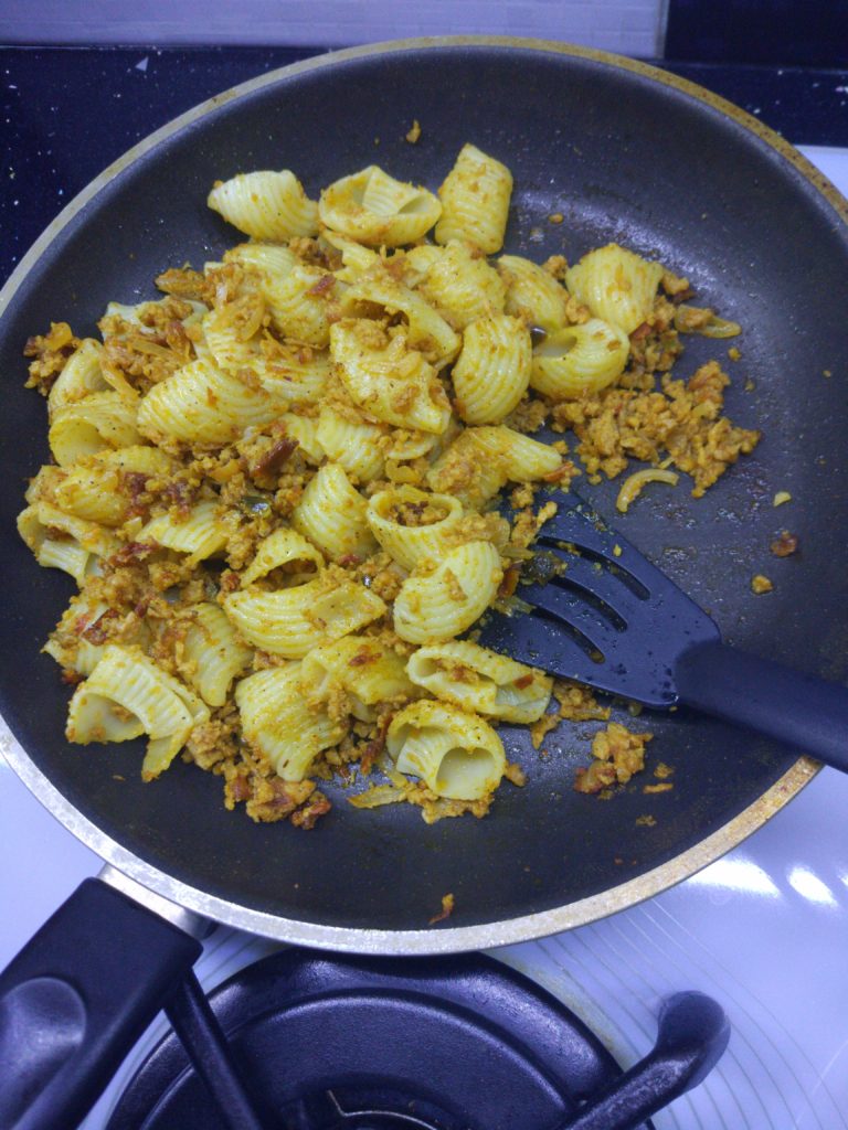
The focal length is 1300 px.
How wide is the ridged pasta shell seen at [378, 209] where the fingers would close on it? around 2.3 centimetres
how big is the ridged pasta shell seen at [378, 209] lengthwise around 3.7 centimetres
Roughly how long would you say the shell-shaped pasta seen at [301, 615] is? around 4.1 centimetres
